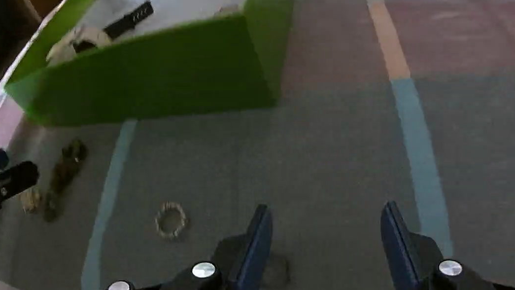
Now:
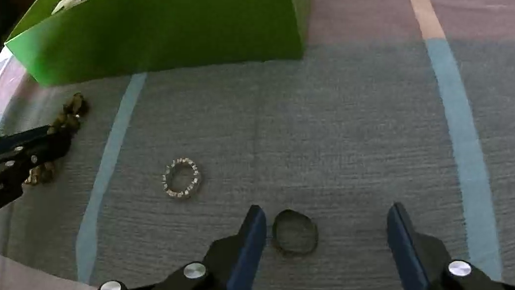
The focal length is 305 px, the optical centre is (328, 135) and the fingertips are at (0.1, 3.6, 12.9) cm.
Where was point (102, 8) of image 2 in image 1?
[90, 64]
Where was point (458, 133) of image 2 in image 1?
[419, 172]
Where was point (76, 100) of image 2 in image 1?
[74, 145]
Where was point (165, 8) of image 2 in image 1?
[147, 67]
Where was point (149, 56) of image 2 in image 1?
[137, 105]
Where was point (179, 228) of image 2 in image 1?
[170, 266]
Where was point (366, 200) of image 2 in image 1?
[335, 238]
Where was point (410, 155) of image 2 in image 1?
[374, 195]
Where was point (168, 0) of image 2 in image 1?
[149, 60]
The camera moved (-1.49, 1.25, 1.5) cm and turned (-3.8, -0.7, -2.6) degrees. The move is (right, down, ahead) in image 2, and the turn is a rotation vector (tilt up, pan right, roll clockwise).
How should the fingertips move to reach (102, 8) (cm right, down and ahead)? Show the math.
Match in image 1: (90, 64)
Lens distortion: too large to triangulate
Depth by eye ~ 13.2 cm
Right of the camera ~ -13.5 cm
Down from the camera ~ -7.6 cm
From the fingertips = (right, down, depth) - fingertips = (-13.5, -7.6, 13.2) - (0.1, 3.6, 12.9) = (-13.6, -11.2, 0.3) cm
Between the fingers? no
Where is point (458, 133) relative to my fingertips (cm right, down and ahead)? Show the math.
Match in image 1: (419, 172)
Lens distortion: too large to triangulate
Depth by eye ~ 14.6 cm
Right of the camera ~ 6.7 cm
Down from the camera ~ -0.1 cm
From the fingertips = (right, down, depth) - fingertips = (6.7, -0.1, 14.6) - (0.1, 3.6, 12.9) = (6.6, -3.7, 1.7) cm
Between the fingers? no
